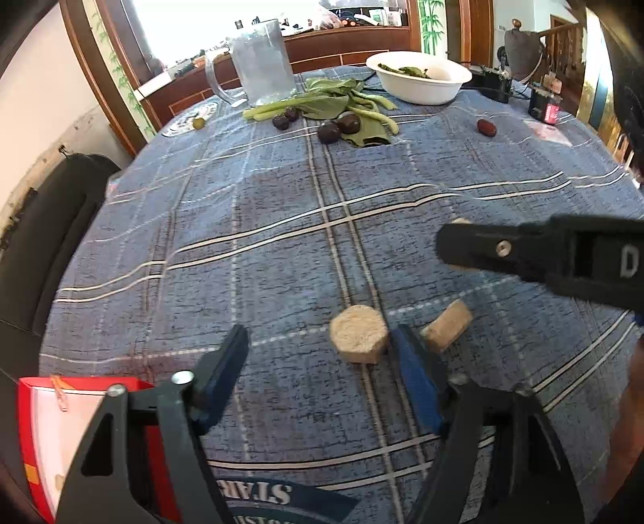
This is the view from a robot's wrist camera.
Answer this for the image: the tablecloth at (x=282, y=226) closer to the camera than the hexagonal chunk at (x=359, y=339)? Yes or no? no
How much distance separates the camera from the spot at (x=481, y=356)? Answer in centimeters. roughly 10.3 centimeters
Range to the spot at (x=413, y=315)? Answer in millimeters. roughly 124 millimeters
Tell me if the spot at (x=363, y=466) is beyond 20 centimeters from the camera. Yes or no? no
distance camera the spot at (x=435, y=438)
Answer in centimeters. roughly 8.6 centimeters
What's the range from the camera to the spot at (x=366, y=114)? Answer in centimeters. roughly 23.9 centimeters
